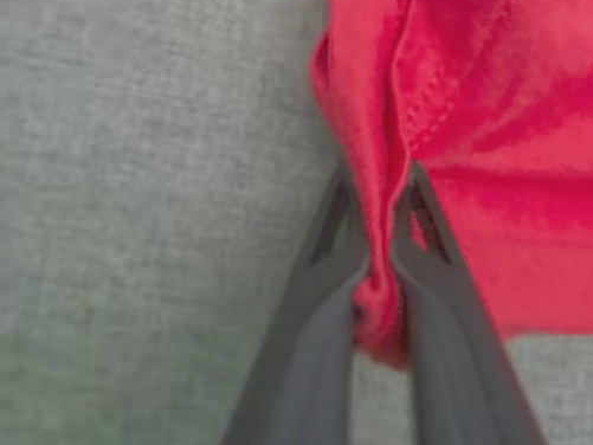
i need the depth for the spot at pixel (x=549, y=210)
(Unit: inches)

Approx. 4.8 inches.

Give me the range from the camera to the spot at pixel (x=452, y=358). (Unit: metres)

Approx. 0.068 metres.

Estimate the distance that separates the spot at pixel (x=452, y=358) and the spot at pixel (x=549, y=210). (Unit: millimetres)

Approx. 68 millimetres.

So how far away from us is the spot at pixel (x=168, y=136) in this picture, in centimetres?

Approx. 11.2 centimetres.

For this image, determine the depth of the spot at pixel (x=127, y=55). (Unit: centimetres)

Approx. 11.2 centimetres.

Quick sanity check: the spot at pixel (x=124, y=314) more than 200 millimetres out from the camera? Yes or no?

No.

